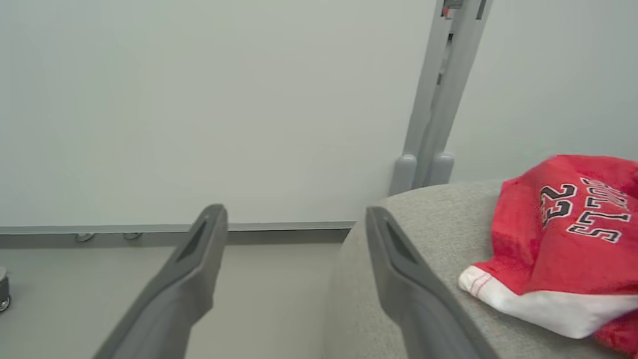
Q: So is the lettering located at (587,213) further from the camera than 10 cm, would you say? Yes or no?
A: yes
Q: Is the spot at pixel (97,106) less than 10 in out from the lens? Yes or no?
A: no
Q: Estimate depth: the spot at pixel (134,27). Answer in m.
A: 0.47 m
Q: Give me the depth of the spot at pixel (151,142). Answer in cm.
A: 57 cm
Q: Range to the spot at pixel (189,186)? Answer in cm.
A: 63 cm
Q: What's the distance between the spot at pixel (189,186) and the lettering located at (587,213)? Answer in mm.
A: 568 mm
